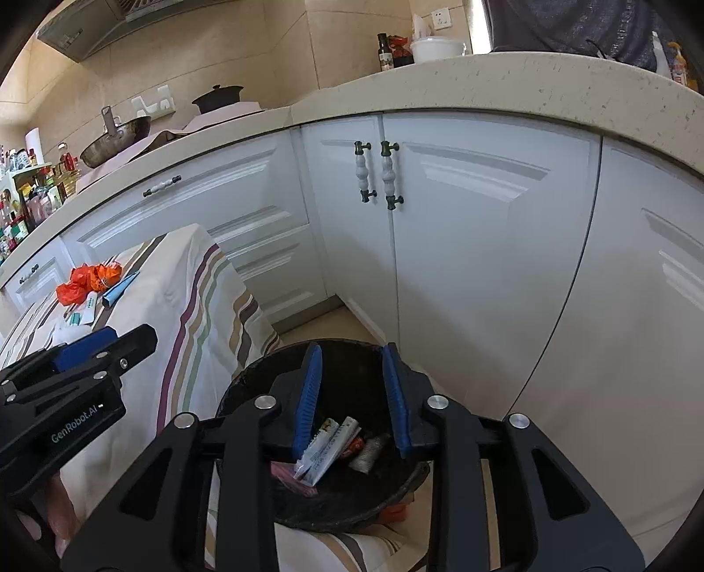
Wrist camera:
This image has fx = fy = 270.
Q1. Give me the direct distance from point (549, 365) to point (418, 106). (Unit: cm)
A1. 37.4 cm

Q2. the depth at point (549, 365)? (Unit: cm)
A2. 27.7 cm

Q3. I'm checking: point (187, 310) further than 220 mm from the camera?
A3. Yes

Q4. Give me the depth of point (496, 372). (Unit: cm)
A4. 38.4 cm

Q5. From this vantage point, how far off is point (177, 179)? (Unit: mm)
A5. 563 mm

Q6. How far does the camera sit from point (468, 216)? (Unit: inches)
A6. 12.9 in

